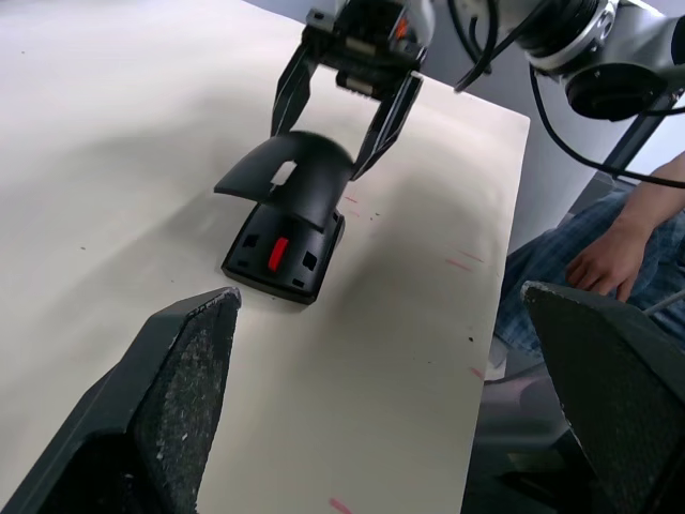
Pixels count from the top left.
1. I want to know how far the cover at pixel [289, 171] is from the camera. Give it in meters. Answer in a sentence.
The depth is 0.211 m.
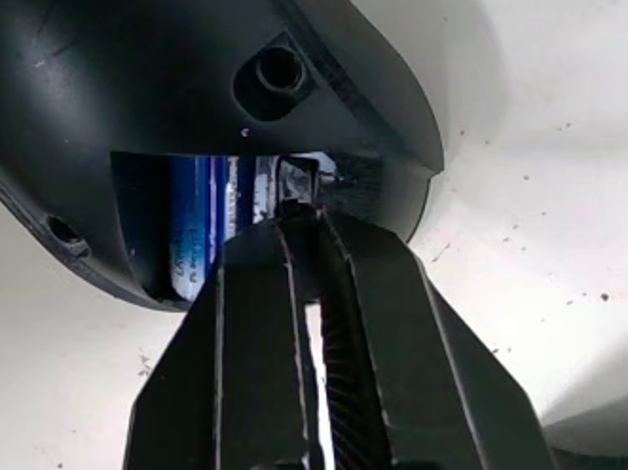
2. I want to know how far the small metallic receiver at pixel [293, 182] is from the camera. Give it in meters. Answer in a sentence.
The depth is 0.110 m.
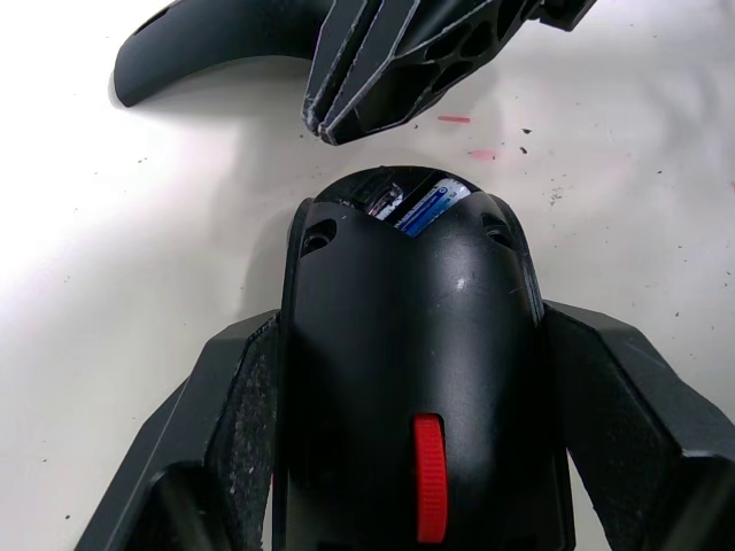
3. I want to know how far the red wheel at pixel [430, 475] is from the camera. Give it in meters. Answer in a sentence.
The depth is 0.070 m.
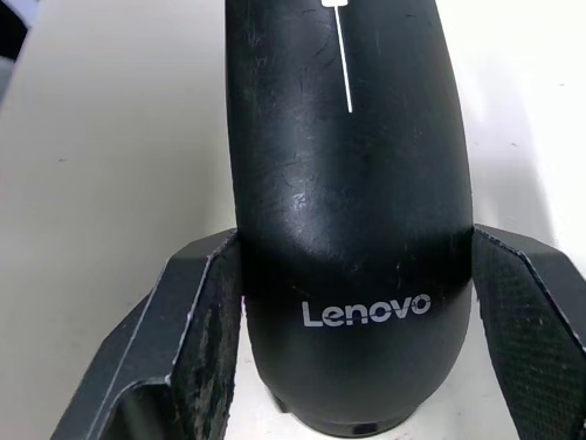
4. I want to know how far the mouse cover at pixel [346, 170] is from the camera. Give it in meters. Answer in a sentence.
The depth is 0.089 m.
